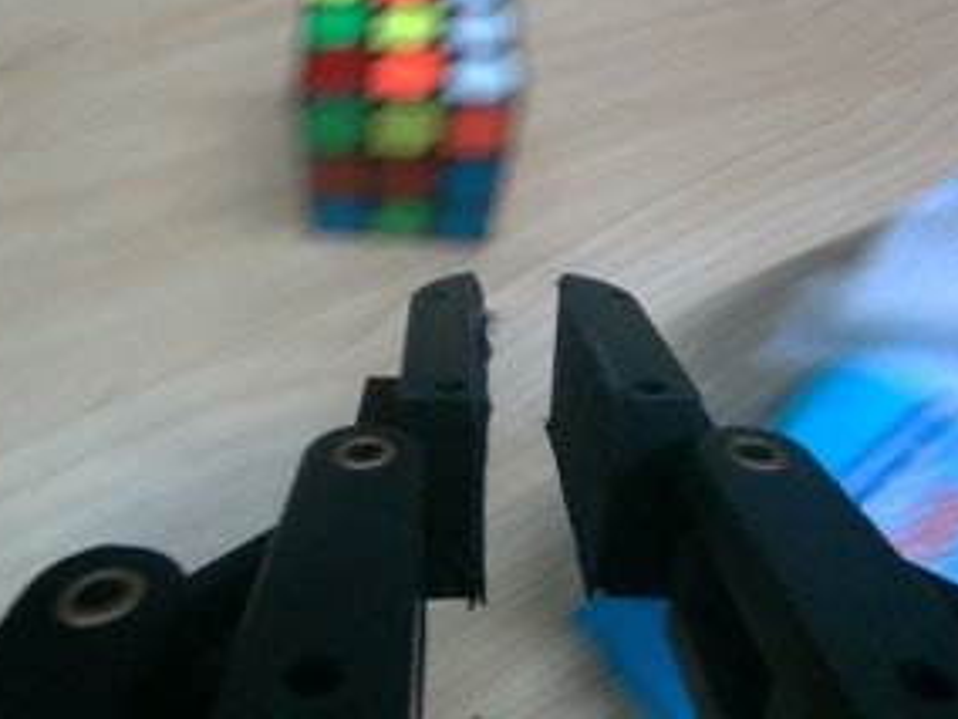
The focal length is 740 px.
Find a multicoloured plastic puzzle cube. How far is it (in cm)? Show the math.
Pixel: (409, 82)
Edges: (305, 94), (514, 101)
Apparent size = √((514 - 305)² + (101 - 94)²) = 209 px
Real size ≈ 5.1 cm
Depth = focal length × real size / apparent size = 740 × 5.1 / 209 = 18.1 cm
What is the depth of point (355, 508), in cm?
6.5
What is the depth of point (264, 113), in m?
0.25
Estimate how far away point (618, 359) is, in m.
0.09
